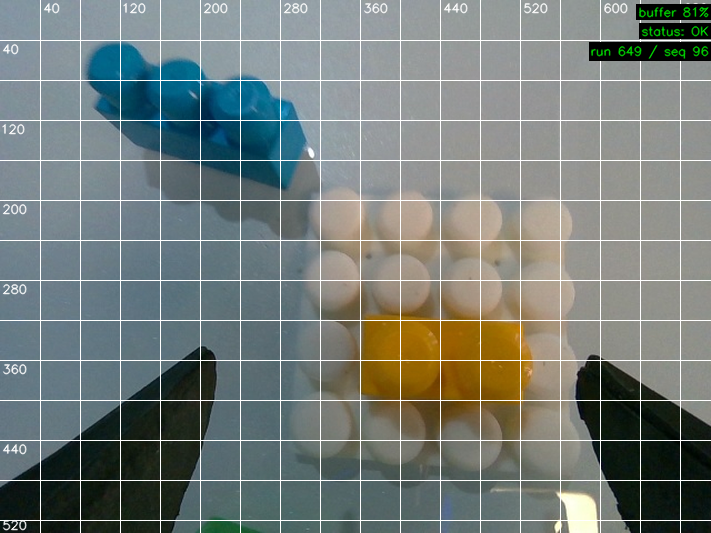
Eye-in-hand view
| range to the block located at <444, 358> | 16.7cm. |
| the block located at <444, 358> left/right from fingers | Right: 2.5cm. |
